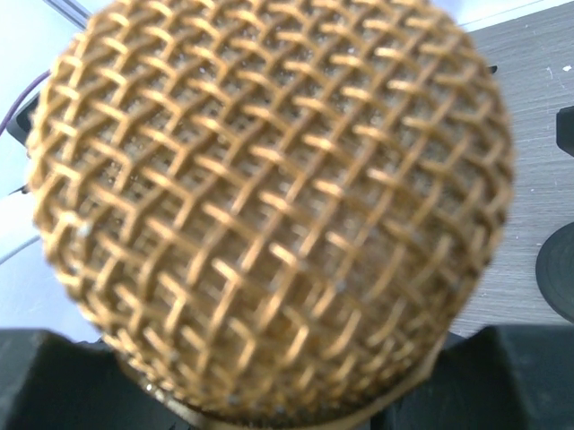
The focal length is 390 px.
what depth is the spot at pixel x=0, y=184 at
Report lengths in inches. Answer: 26.9 inches
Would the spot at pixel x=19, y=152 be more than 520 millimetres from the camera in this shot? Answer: yep
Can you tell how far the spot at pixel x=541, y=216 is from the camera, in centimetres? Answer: 40.5 centimetres
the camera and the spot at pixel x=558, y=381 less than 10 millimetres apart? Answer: nope
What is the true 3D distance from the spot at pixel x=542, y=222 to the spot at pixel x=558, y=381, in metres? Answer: 0.447 metres
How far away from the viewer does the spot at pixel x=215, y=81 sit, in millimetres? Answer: 31 millimetres
